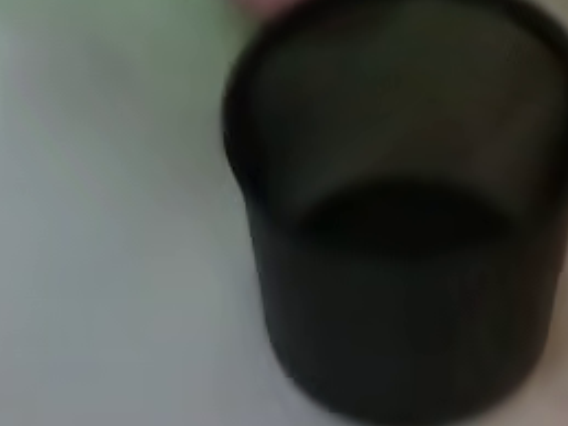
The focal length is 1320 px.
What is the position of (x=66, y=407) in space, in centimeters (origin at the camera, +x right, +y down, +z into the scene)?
(-6.1, 5.4, 37.6)

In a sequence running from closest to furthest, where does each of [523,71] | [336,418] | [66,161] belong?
[523,71], [336,418], [66,161]

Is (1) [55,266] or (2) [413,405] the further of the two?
(1) [55,266]

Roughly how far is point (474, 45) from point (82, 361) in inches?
5.71

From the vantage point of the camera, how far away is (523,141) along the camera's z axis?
338 mm

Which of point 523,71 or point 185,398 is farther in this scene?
point 185,398

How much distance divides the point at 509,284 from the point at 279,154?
0.073m

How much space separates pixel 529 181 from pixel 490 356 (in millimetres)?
47

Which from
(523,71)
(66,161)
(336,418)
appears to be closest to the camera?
(523,71)

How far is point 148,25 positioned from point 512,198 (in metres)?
0.140

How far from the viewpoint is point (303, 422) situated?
1.212ft

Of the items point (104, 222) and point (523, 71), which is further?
point (104, 222)

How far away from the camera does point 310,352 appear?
1.118ft

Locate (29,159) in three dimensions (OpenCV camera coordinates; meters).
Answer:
(-0.081, -0.017, 0.420)

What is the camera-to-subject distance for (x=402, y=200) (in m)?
0.395

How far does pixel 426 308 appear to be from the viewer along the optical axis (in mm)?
304

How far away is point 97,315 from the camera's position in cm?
39.0

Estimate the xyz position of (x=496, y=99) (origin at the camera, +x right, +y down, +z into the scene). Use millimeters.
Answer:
(52, -28, 333)

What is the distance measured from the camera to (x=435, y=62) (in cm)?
33.5

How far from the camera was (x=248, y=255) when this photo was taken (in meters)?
0.397

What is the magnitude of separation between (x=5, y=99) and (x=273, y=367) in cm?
13.2

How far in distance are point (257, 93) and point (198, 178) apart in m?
0.104

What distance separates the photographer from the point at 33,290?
0.395m
